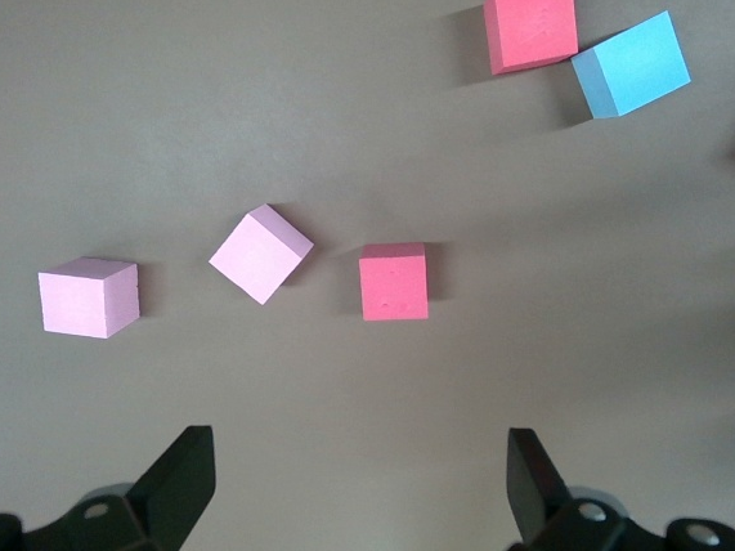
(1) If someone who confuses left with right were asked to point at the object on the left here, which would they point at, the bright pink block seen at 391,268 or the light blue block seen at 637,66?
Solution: the light blue block
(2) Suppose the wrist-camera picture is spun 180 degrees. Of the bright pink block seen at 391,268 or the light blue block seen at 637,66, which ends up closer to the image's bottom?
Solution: the light blue block
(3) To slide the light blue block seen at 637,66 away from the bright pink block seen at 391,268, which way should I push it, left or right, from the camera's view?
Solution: right
